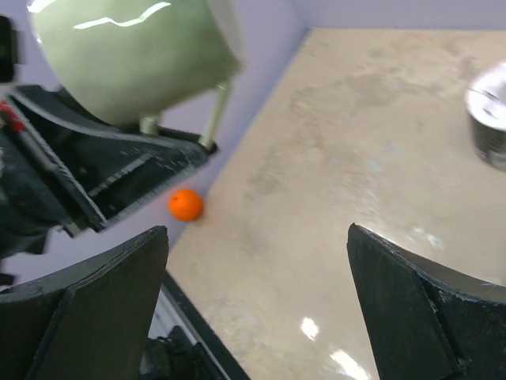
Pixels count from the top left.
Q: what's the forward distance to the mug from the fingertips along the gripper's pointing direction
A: Approx. 2.5 inches
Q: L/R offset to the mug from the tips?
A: 2.4 inches to the left
